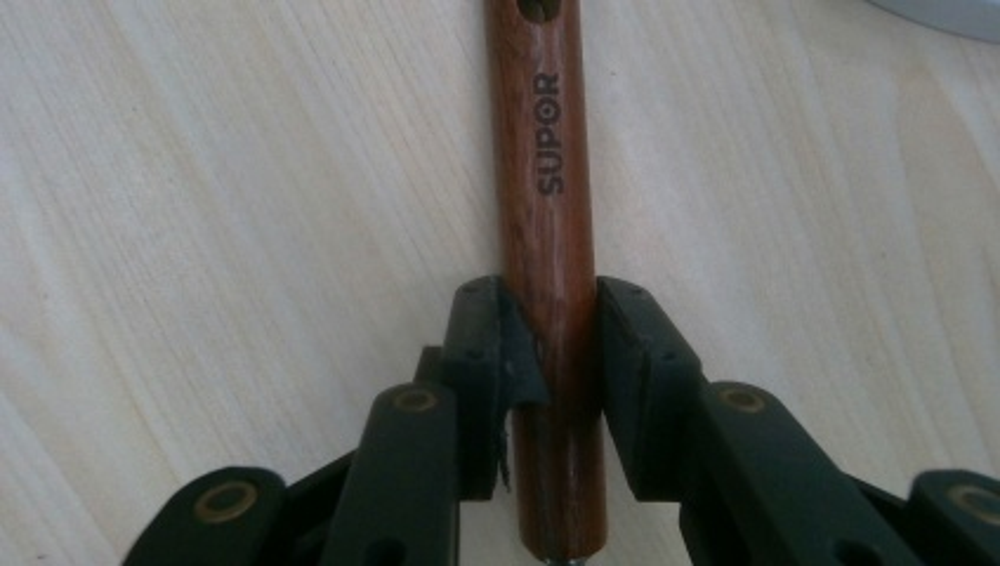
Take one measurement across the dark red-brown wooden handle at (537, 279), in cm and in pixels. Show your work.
Physical span ≈ 1.5 cm
Edge pixels: (504, 282), (594, 276)
Span in pixels = √((594 − 504)² + (282 − 276)²) = 90 px
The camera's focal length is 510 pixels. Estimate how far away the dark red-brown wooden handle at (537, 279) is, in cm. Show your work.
Depth = focal length × physical span / span in pixels = 510 × 1.5 / 90 = 8.5 cm
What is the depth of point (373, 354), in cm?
11.4
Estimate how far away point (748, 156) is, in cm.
11.4
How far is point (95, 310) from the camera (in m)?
0.112
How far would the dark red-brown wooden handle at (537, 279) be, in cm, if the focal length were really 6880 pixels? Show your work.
Depth = focal length × physical span / span in pixels = 6880 × 1.5 / 90 = 114.7 cm
